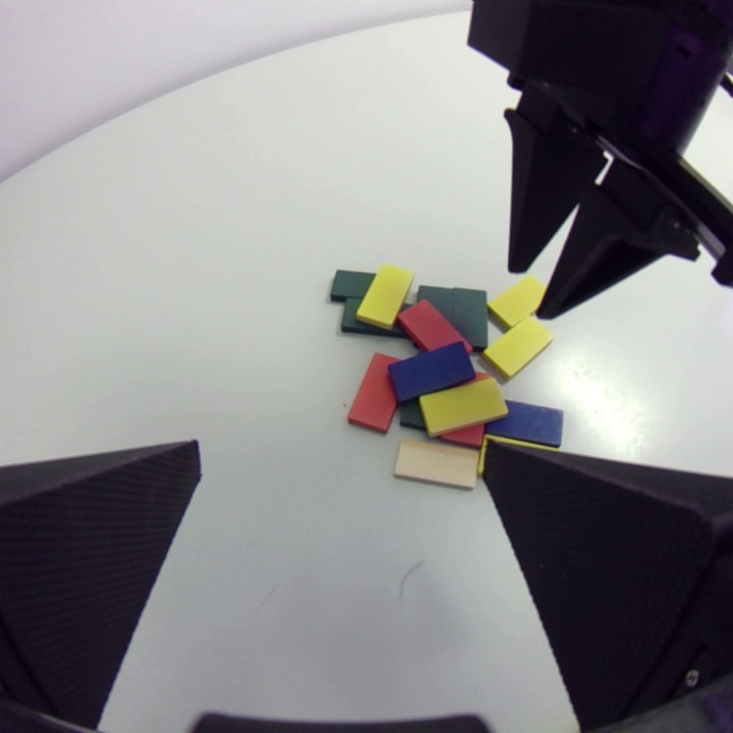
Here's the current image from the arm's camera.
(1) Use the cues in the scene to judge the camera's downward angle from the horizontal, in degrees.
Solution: 60°
